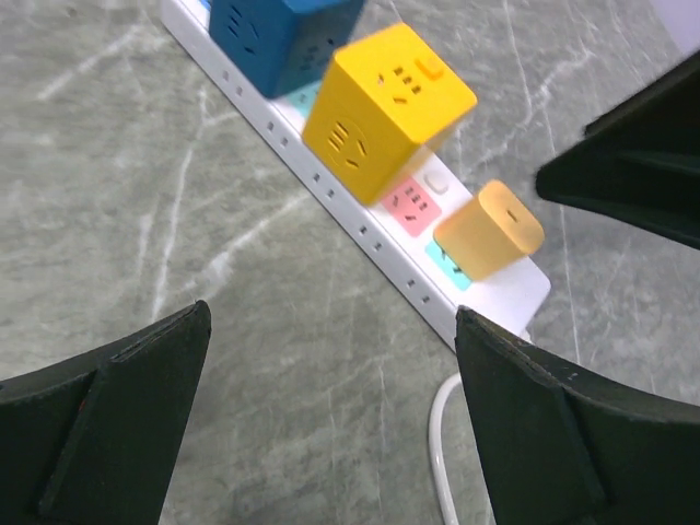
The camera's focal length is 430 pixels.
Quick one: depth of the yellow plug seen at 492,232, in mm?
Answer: 223
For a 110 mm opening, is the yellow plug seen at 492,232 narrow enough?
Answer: yes
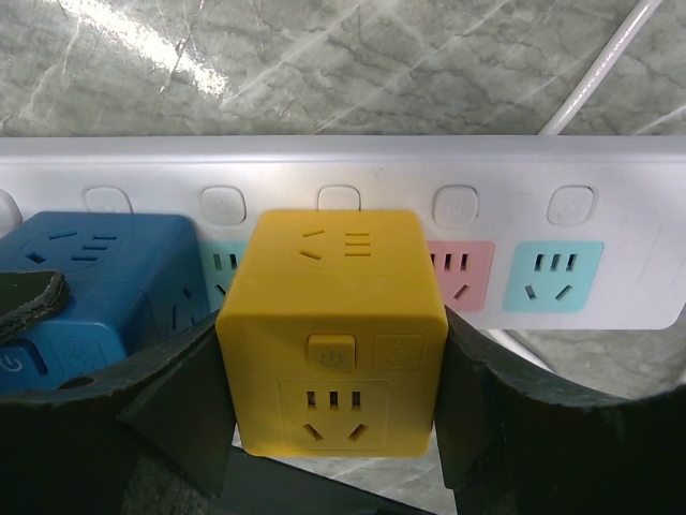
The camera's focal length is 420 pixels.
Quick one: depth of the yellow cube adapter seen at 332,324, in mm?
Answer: 106
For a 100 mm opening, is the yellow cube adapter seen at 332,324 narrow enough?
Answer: yes
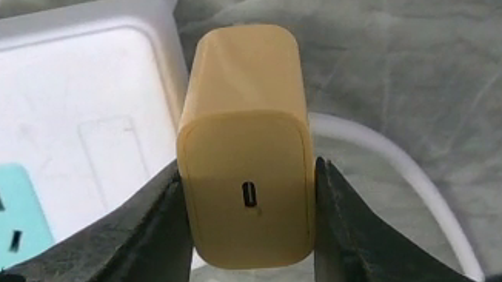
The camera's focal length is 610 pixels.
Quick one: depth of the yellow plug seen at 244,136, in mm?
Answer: 120
